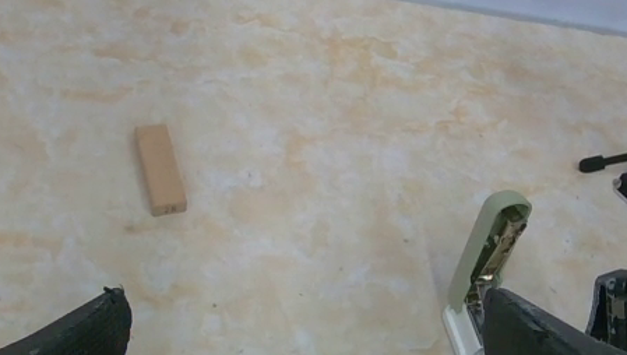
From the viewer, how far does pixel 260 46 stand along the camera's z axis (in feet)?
1.914

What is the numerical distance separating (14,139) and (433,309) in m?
0.348

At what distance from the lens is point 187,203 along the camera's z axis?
0.464 metres

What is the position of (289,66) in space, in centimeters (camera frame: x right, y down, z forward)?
(-2.2, -10.3, 57.7)

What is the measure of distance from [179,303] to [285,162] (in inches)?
6.07

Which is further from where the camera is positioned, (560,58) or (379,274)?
(560,58)

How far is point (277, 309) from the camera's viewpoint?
0.430 meters

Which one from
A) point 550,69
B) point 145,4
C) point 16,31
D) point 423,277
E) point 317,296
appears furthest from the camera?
point 550,69

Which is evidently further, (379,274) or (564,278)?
(564,278)

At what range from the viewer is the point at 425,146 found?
1.828ft

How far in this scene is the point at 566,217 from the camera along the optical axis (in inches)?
21.43

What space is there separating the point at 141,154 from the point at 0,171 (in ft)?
0.337

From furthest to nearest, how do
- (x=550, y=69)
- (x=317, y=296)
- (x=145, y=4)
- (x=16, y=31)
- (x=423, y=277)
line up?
(x=550, y=69) > (x=145, y=4) > (x=16, y=31) > (x=423, y=277) > (x=317, y=296)

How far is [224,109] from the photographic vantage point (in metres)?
0.528

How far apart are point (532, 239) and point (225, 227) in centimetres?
26.4

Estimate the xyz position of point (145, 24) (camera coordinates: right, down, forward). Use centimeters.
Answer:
(-15.5, -14.0, 56.8)

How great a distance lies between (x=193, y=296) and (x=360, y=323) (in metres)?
0.123

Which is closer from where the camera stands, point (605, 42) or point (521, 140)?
point (521, 140)

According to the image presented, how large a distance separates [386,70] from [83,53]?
0.921 feet

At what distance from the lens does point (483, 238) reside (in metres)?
0.398

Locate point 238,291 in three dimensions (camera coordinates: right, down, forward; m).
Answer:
(-0.055, 0.082, 0.431)

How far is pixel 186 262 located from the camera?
0.435 m

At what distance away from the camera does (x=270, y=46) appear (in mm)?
586
